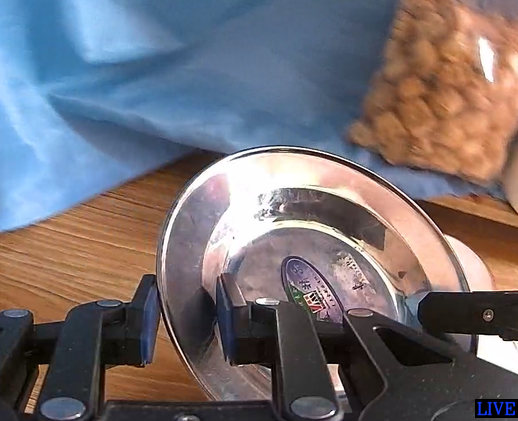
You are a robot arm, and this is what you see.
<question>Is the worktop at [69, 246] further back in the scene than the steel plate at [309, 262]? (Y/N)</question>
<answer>Y</answer>
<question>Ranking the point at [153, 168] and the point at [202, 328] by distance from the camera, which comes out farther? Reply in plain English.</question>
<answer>The point at [153, 168] is deeper.</answer>
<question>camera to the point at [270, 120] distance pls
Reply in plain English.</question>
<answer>Estimated at 357 millimetres.</answer>
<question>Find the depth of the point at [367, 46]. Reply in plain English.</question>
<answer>368 millimetres.</answer>
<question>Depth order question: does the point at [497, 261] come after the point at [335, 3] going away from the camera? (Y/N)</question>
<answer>Y</answer>
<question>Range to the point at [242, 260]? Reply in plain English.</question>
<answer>It's 182 millimetres away.</answer>
